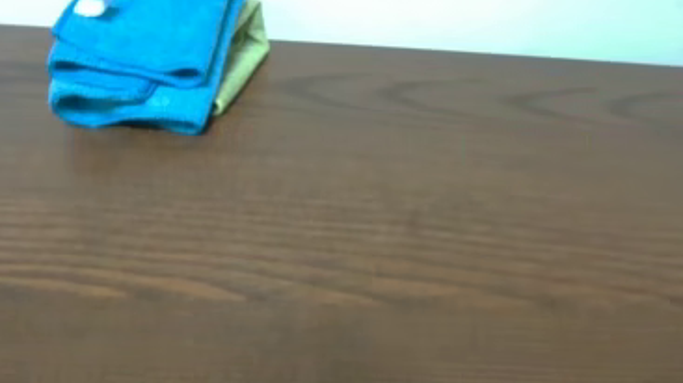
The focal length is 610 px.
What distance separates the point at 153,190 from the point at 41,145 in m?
0.103

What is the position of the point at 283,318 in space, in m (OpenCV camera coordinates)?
(-0.030, 0.067, 0.317)

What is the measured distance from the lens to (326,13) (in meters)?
0.619

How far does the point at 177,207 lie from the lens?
393 mm

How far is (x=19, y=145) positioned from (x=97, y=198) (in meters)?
0.094

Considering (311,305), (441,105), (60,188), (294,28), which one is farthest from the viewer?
(294,28)

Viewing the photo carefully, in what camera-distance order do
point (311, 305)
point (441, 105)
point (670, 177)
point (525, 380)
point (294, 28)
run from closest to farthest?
point (525, 380)
point (311, 305)
point (670, 177)
point (441, 105)
point (294, 28)

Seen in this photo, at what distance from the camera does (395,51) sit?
61.1 cm

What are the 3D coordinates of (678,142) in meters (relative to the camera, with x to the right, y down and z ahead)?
(0.280, -0.041, 0.489)

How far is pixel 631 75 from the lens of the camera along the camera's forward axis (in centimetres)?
59.6

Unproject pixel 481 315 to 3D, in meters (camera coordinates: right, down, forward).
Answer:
(0.077, 0.068, 0.324)

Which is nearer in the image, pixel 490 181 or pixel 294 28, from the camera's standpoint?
pixel 490 181

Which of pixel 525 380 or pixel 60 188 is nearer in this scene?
pixel 525 380

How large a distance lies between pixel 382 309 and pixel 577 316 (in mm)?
109

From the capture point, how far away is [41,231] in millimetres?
369

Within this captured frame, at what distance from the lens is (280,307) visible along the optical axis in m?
0.324

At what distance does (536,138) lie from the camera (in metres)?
0.484

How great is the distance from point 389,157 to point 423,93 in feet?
0.365

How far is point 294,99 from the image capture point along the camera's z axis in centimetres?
51.9

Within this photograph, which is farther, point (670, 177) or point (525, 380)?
point (670, 177)

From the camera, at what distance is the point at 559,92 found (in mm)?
557

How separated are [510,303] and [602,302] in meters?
0.054

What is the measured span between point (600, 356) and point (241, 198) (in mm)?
238
